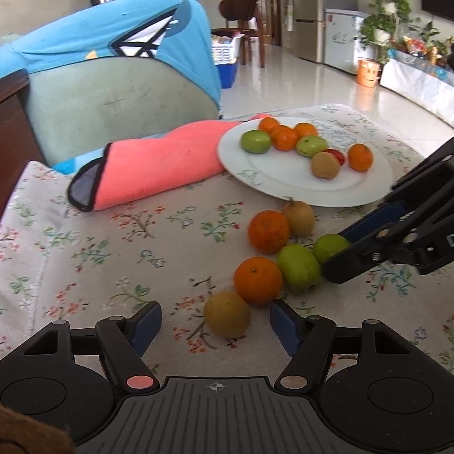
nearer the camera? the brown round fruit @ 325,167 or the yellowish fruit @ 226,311 the yellowish fruit
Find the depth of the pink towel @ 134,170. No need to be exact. roughly 25 cm
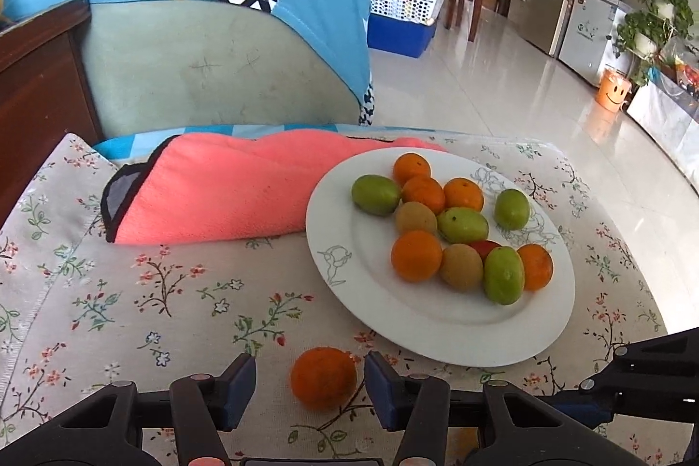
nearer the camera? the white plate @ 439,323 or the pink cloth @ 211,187 the white plate
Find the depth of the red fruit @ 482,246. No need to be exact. roughly 22 cm
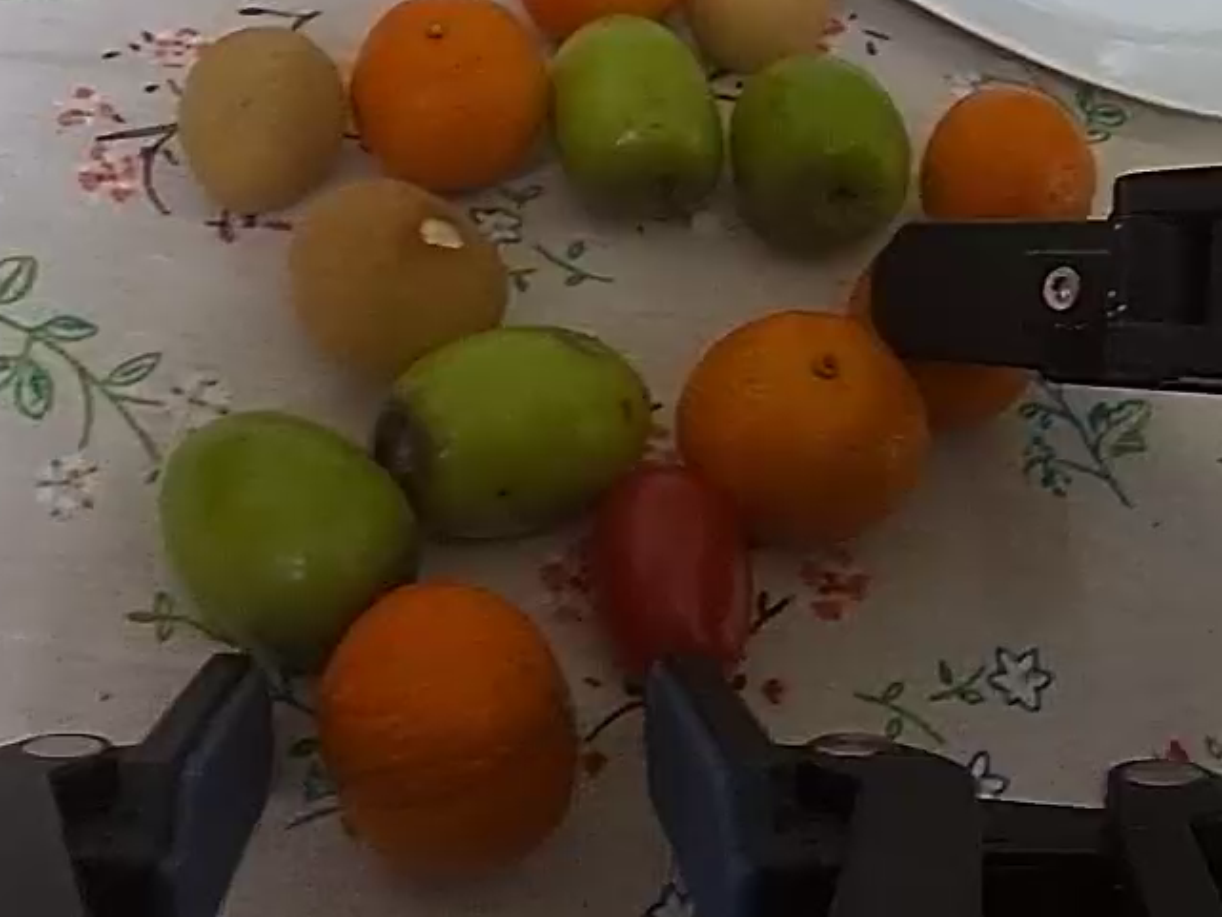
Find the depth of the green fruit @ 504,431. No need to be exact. roughly 18 cm
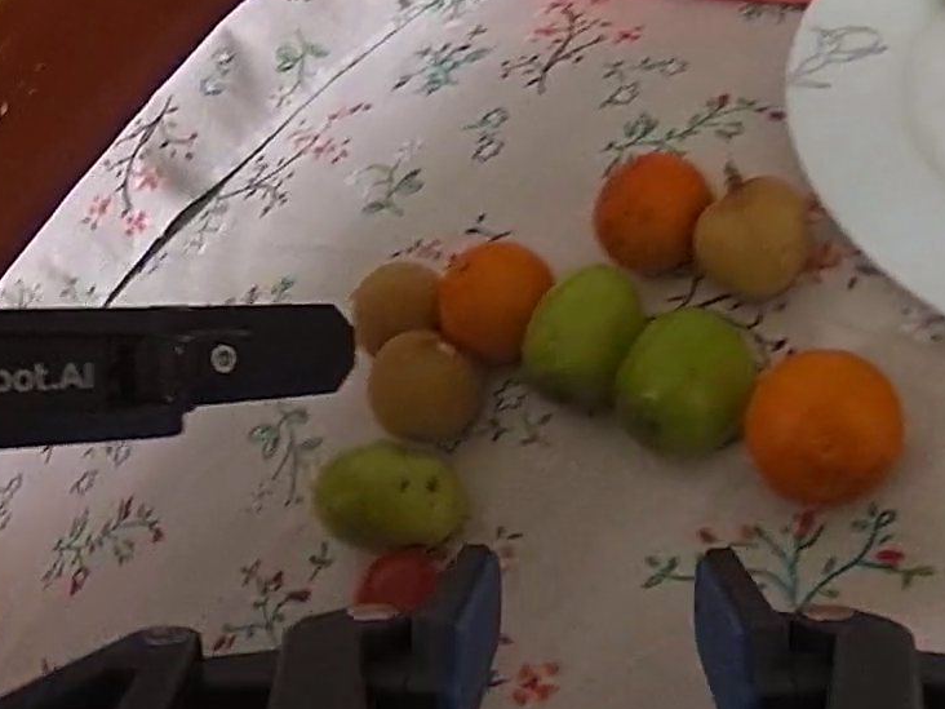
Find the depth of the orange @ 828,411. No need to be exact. roughly 18 cm
